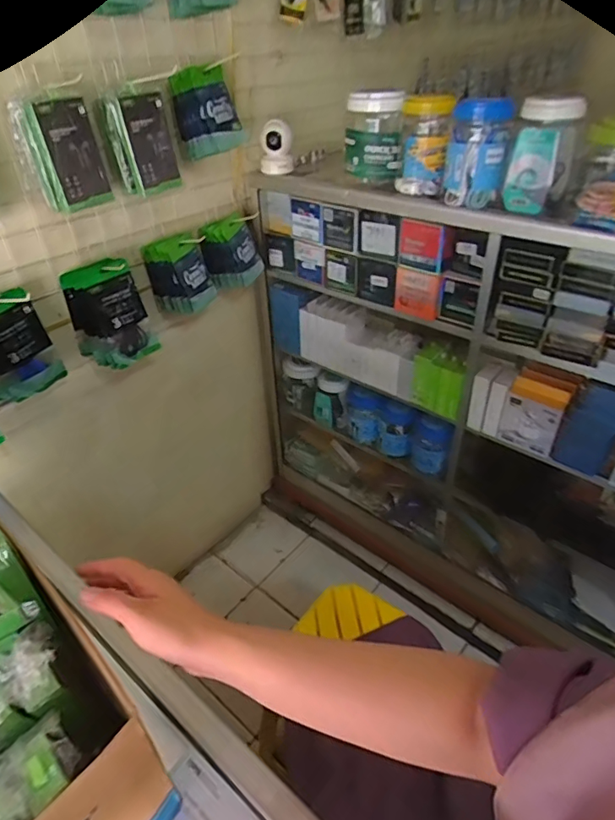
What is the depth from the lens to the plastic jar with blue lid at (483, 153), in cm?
84.4
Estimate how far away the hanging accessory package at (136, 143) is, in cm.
89.9
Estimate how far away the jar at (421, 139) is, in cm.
91.4
